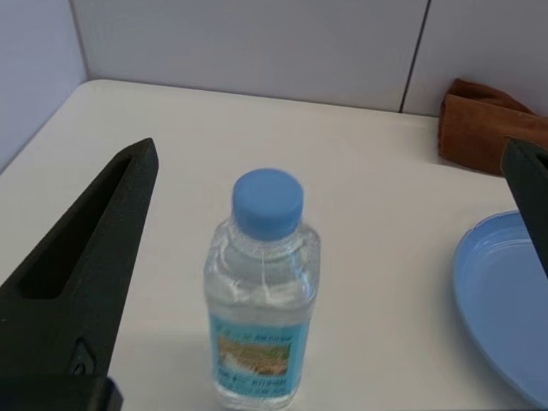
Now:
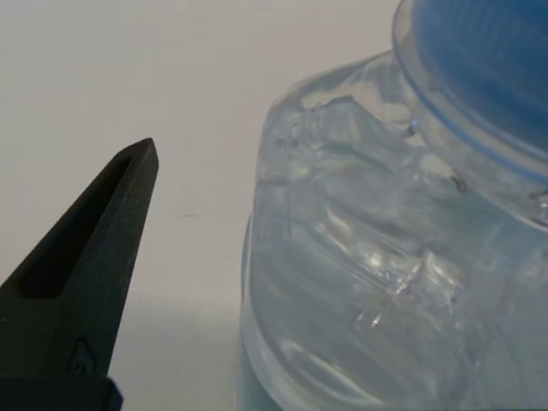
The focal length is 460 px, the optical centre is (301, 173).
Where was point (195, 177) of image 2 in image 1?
[196, 253]
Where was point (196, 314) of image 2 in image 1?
[198, 323]
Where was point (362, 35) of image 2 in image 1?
[297, 159]
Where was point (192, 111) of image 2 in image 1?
[193, 216]
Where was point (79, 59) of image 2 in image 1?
hidden
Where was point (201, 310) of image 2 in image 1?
[201, 321]
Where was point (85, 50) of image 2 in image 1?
hidden
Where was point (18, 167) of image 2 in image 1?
hidden
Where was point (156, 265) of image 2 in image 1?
[177, 300]
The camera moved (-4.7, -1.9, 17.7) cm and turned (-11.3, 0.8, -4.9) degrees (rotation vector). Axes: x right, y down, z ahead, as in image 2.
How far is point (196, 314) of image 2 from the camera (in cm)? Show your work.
Match in image 1: (198, 323)
Lens distortion: small
With the camera's turn undone = (198, 323) rotated by (11.3, -0.8, 4.9) degrees = (187, 219)
Parallax in y = 219 - 314 = -95 px
Pixels from centre = 219 - 173 = 46 px
Depth = (focal length · move down - pixels from centre · move ahead) / parallax = (460 · (-1.9) - 46 · 17.7) / (-95) = (-874 - 814.2) / (-95) = -1688.2 / (-95) = 17.8 cm
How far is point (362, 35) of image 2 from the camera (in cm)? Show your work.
Match in image 1: (297, 159)
Lens distortion: small
With the camera's turn undone = (297, 159) rotated by (11.3, -0.8, 4.9) degrees = (296, 66)
Parallax in x = 296 - 362 = -66 px
Pixels from centre = 296 - 301 = -5 px
Depth = (focal length · move right - pixels from centre · move ahead) / parallax = (460 · (-4.7) - (-5) · 17.7) / (-66) = (-2162 - (-88.5)) / (-66) = -2073.5 / (-66) = 31.4 cm
